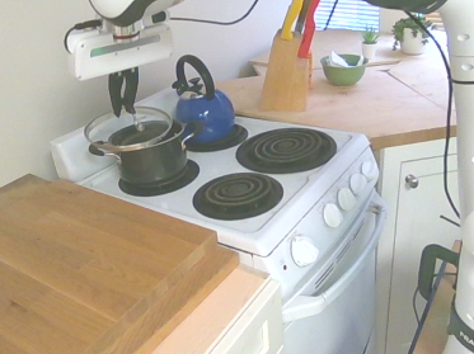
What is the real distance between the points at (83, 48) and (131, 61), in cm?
9.9
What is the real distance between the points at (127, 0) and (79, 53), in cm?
18.9
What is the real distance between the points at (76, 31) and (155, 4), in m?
0.174
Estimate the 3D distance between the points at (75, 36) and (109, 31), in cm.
5.7
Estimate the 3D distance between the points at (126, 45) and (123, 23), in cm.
16.9
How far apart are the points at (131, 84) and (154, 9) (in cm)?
22.7
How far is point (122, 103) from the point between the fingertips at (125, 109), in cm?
2.6
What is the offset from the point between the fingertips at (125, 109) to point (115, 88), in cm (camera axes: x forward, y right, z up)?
-4.1, -1.0, 3.8
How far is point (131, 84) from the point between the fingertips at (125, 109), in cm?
5.8
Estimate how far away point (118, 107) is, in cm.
97.3
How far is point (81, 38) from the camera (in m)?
0.840
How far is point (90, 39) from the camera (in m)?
0.850
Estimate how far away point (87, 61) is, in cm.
86.3
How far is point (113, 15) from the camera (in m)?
0.723
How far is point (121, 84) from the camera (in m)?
0.938
